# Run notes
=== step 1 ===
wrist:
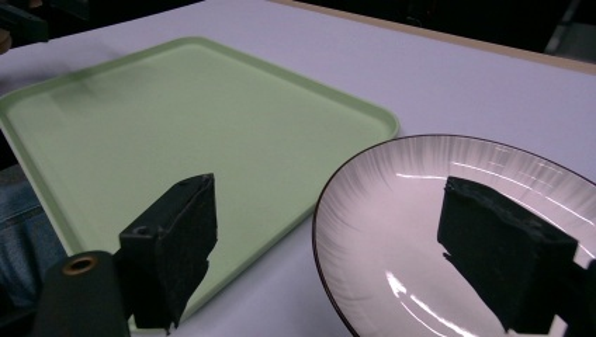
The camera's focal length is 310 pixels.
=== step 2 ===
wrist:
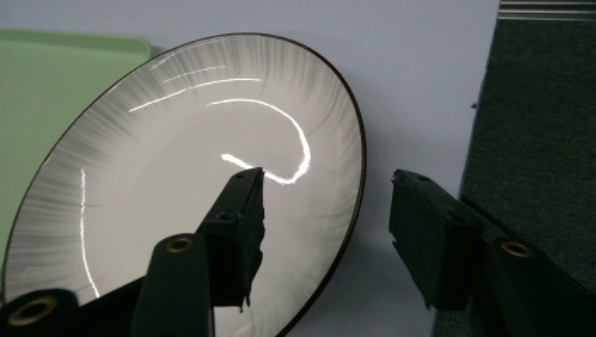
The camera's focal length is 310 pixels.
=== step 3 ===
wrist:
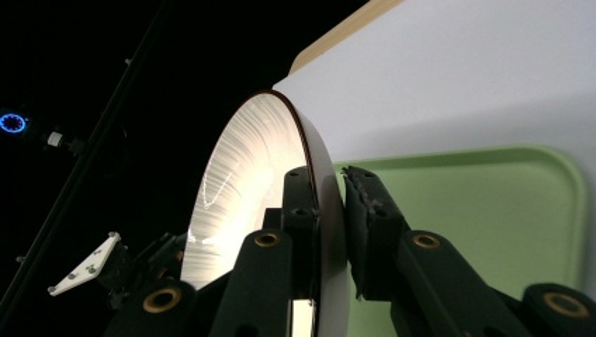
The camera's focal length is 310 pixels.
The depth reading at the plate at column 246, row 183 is 8.2 inches.
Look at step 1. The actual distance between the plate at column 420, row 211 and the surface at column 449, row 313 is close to 2.8 inches.
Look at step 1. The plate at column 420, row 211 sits 8.4 inches from the camera.
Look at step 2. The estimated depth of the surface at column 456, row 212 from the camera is 2.8 inches.
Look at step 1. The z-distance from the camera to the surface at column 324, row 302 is 6.8 inches.
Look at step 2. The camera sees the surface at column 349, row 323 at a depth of 4.8 inches.
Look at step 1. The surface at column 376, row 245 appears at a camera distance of 7.7 inches.
